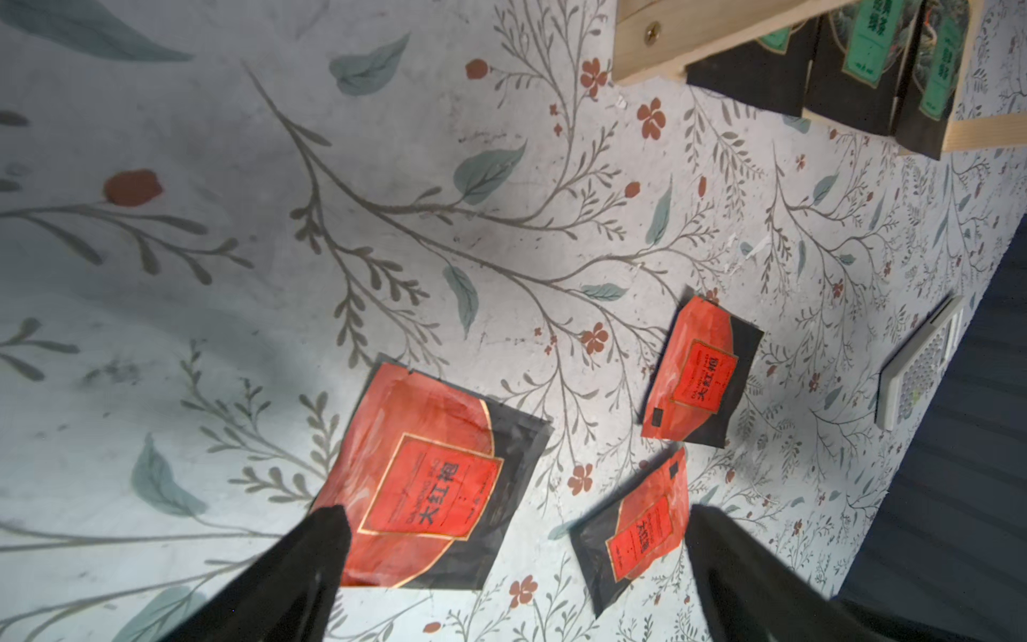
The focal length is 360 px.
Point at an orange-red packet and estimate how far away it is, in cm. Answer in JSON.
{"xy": [707, 357], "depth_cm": 21.6}
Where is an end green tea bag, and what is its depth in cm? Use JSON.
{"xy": [864, 38], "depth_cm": 17.4}
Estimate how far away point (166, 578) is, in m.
0.112
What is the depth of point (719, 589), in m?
0.082
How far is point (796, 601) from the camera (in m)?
0.062
